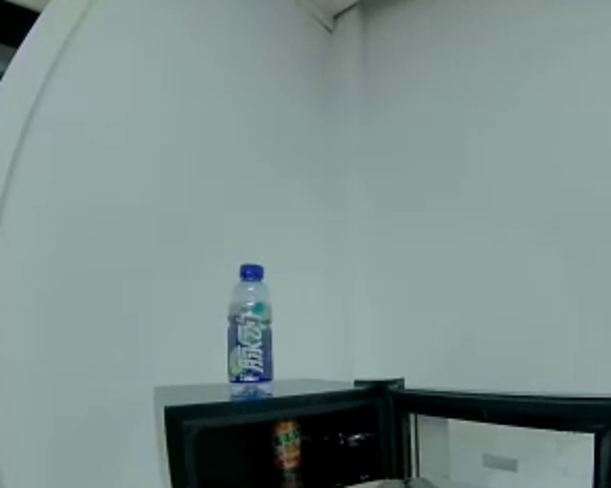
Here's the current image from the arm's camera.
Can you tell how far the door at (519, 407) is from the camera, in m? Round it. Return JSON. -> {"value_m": 0.29}
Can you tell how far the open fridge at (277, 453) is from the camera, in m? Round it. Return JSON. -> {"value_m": 0.56}
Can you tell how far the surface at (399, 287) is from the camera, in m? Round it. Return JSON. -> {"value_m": 0.95}
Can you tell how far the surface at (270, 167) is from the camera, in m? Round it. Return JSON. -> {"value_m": 1.07}
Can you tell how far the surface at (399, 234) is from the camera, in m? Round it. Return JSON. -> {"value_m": 1.00}
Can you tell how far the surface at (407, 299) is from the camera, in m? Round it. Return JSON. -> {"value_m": 0.92}
